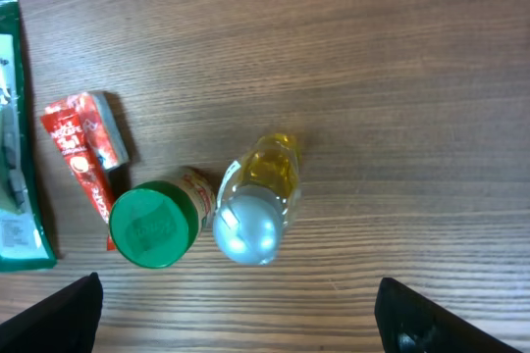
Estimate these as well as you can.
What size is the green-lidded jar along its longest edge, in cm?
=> About 9.3 cm.
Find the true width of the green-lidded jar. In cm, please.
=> Looks like 5.9 cm.
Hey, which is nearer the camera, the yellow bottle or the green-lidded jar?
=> The yellow bottle sits closer.
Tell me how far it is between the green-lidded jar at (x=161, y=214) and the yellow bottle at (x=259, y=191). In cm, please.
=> Somewhere around 11.4 cm.
